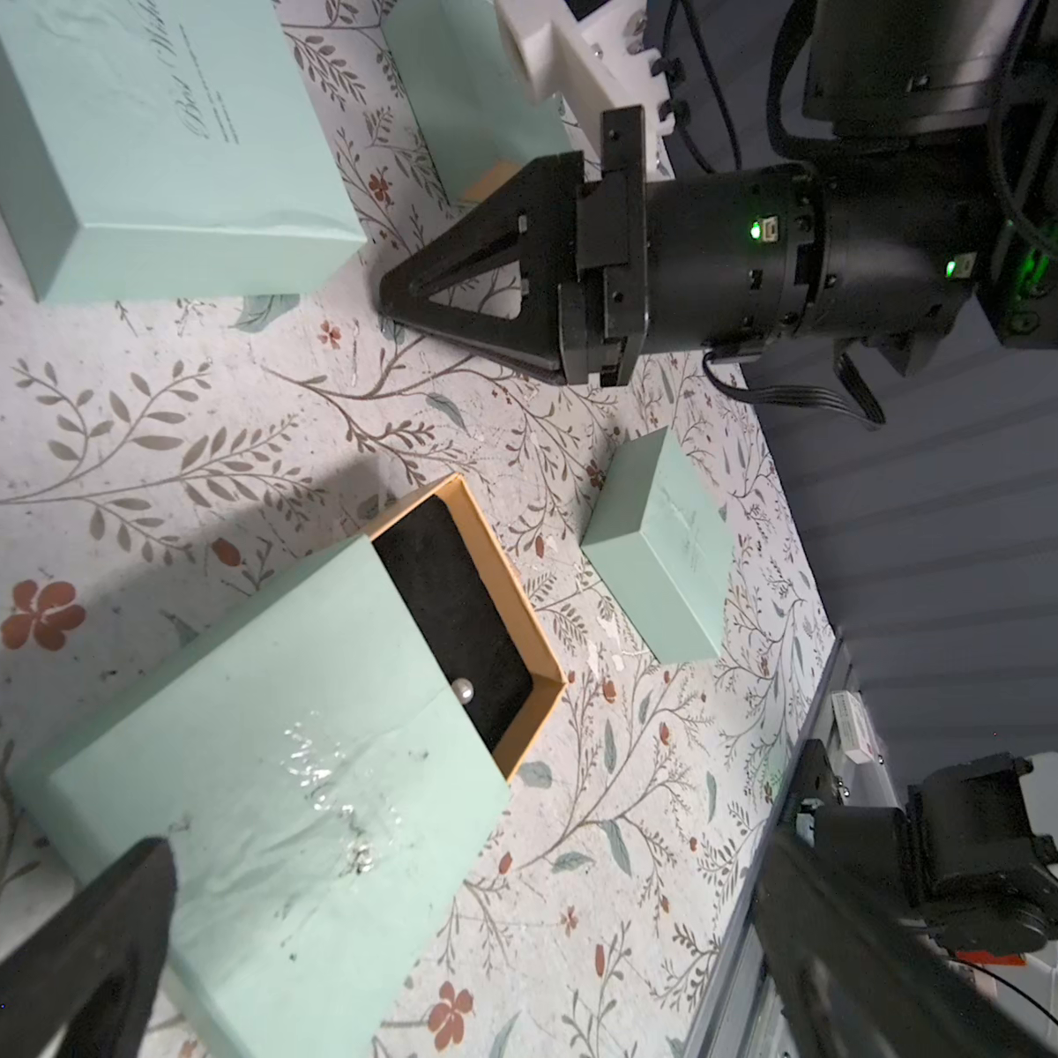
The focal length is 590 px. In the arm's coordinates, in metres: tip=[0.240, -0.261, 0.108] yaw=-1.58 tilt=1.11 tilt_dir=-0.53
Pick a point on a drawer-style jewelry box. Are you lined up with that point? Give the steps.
Drawer-style jewelry box: at (278, 806)
Where the gripper would land if it went straight down: (286, 851)
Gap right in the picture: about -0.004 m
Gap up in the picture: about 0.009 m
Picture right, in the arm's axes = (cos(yaw), sin(yaw)) = (cos(-1.58), sin(-1.58)) = (-0.009, -1.000)
Picture up, in the arm's axes = (-sin(yaw), cos(yaw)) = (1.000, -0.009)
Move = gap right * picture right + gap up * picture up = -0.004 * (-0.009, -1.000) + 0.009 * (1.000, -0.009) = (0.009, 0.004) m
Target = tip + move = (0.240, -0.261) + (0.009, 0.004) = (0.249, -0.257) m
Length of the move = sqrt(0.009^2 + 0.004^2) = 0.010 m
Lined up (within 0.02 m)? 0.010 < 0.02, so yes
